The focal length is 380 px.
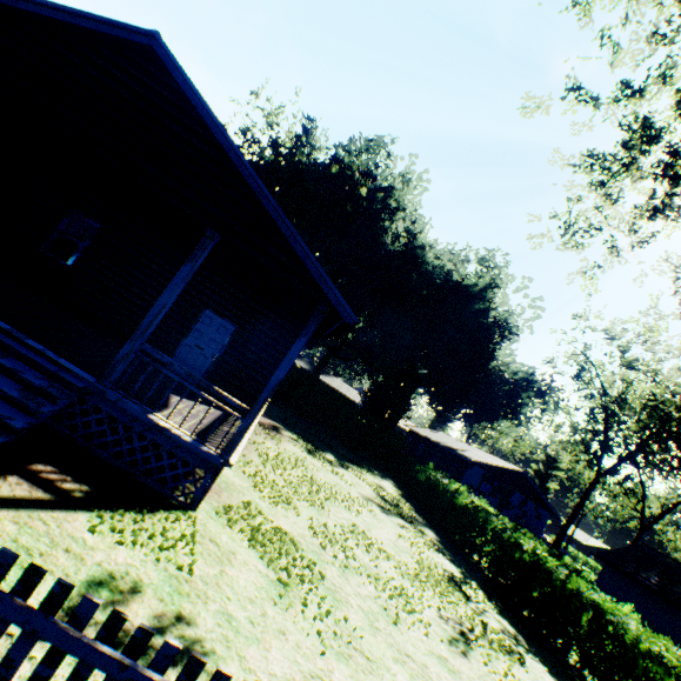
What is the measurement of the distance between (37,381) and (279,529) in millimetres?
5412

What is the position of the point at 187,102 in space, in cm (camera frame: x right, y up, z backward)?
(-289, 450, -713)

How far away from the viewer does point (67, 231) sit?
14.6 metres

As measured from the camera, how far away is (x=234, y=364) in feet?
38.8

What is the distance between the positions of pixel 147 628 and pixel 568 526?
4740cm

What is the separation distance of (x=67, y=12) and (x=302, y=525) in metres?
11.2

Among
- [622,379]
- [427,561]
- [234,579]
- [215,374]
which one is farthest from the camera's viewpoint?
[622,379]

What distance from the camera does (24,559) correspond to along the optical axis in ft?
13.0

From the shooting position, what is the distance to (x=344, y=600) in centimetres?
711

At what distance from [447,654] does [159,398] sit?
7973 mm

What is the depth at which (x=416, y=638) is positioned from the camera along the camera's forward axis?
744cm

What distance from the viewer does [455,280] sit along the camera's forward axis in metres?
39.9

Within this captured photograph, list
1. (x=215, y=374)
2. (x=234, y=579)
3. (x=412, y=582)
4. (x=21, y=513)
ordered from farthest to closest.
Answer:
(x=215, y=374), (x=412, y=582), (x=234, y=579), (x=21, y=513)

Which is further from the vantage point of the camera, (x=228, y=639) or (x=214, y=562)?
(x=214, y=562)

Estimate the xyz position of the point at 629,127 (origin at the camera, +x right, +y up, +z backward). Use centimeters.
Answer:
(933, 687, -1206)

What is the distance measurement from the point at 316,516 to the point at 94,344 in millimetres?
7321

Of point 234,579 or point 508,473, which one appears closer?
point 234,579

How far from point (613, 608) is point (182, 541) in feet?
41.2

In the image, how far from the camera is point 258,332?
472 inches

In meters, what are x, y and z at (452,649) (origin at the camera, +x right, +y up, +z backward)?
(2.35, -6.47, -7.88)

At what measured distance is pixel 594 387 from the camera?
129ft

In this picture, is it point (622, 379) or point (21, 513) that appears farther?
point (622, 379)

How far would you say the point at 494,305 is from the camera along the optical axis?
42.0 metres
